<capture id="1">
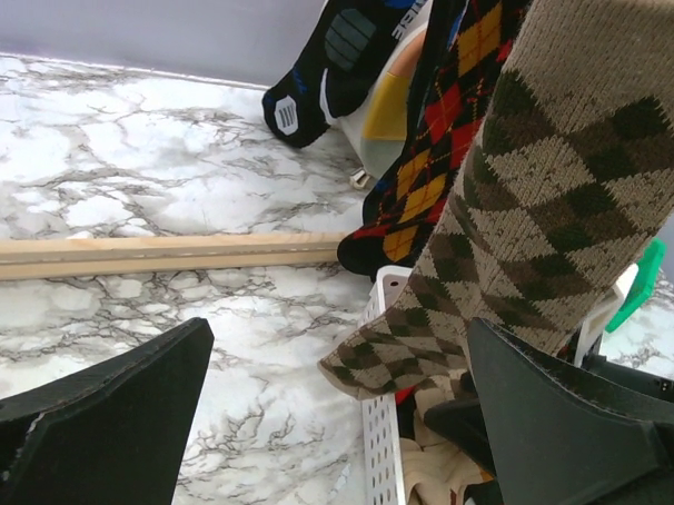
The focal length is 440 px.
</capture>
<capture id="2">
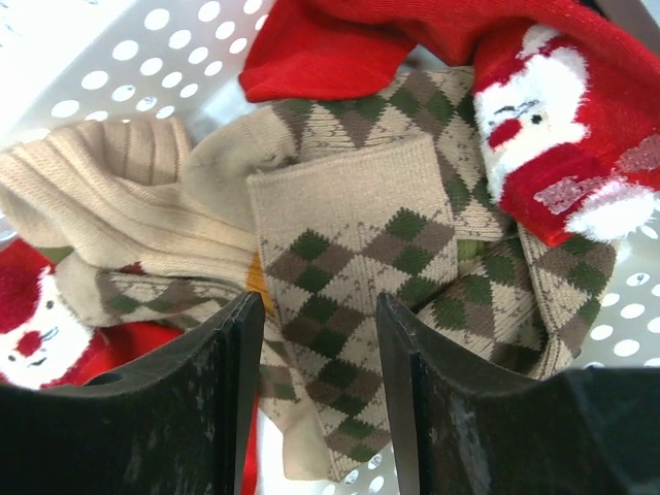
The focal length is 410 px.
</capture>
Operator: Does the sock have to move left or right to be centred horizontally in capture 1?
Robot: left
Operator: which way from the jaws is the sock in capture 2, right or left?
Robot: left
